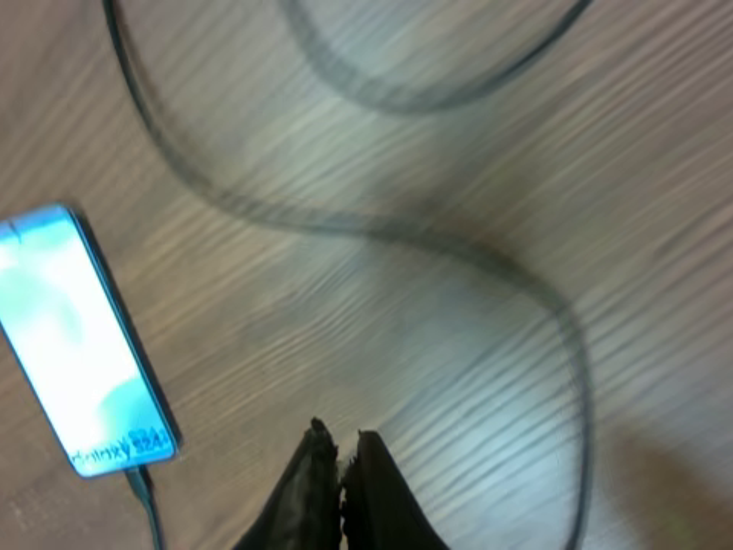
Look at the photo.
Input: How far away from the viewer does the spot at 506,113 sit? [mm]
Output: 258 millimetres
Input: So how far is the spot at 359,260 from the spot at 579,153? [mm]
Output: 129 millimetres
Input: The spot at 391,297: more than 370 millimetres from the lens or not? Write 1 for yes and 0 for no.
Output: 0
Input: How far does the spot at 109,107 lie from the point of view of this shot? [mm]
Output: 265 millimetres
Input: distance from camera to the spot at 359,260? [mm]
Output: 278 millimetres
